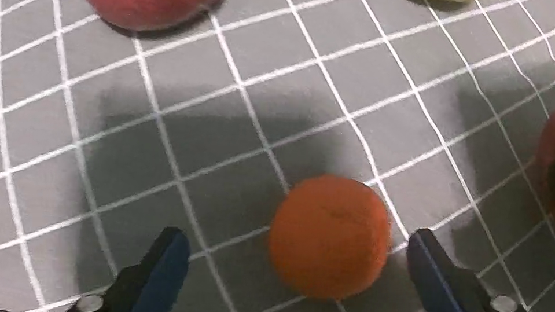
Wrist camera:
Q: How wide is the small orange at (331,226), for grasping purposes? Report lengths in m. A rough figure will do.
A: The small orange at (331,226): about 0.04 m.
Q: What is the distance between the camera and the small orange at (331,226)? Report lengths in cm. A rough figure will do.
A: Its depth is about 11 cm.
